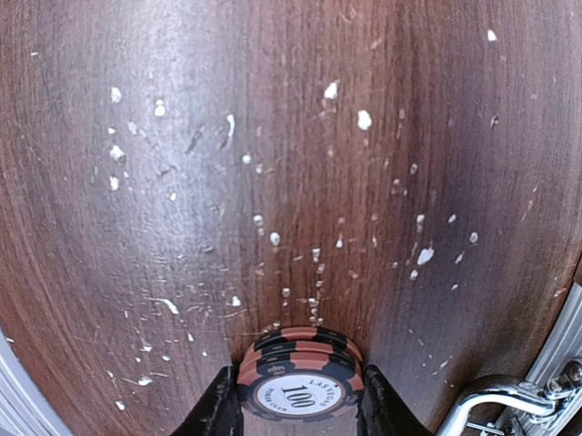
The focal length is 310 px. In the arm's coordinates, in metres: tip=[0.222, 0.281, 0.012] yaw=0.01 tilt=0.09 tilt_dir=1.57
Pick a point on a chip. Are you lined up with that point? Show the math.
Chip: pixel (294, 386)
Where the gripper would land: (300, 381)
Error right in the picture ≈ -0.002 m
Error up in the picture ≈ 0.012 m
Picture right, in the arm's axes = (cos(yaw), sin(yaw)) = (cos(0.01), sin(0.01)) = (1.000, 0.010)
Picture up, in the arm's axes = (-sin(yaw), cos(yaw)) = (-0.010, 1.000)
Move = error right · picture right + error up · picture up = -0.002 · (1.000, 0.010) + 0.012 · (-0.010, 1.000) = (-0.002, 0.012) m
Target = tip + move = (0.222, 0.281) + (-0.002, 0.012) = (0.220, 0.293) m
Distance to move = √((-0.002)² + 0.012²) = 0.012 m
Lined up (within 0.02 m)? 0.012 < 0.02, so yes
